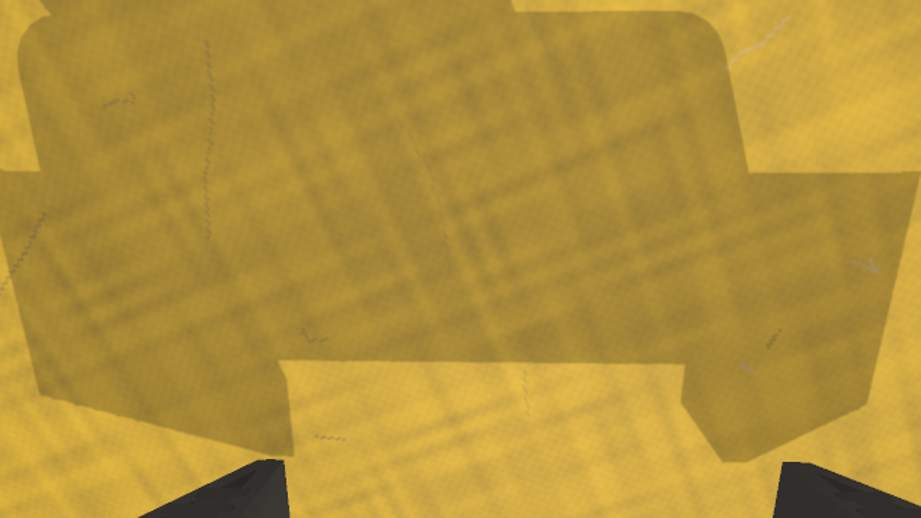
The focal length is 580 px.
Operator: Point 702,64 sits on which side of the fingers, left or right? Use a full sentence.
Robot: Measured against the claw, point 702,64 lies right.
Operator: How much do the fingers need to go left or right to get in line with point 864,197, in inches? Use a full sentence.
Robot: Seen from the wrist camera, point 864,197 is offset from the fingertips by 2 in right.
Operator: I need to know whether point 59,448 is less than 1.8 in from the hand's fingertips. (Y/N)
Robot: N.
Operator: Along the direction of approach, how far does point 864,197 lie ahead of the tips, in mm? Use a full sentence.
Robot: The axial distance from the jaws to point 864,197 is 14 mm.
